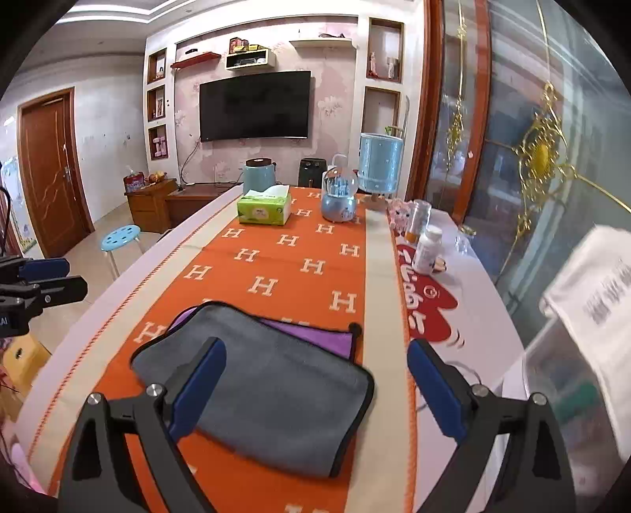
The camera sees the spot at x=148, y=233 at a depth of 2114 mm.
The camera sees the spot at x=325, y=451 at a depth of 193 mm.
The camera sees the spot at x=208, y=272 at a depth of 461 mm.
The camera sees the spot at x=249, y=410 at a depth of 235 mm.
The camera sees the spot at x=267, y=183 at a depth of 747 mm.
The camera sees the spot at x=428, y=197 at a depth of 1361 mm.
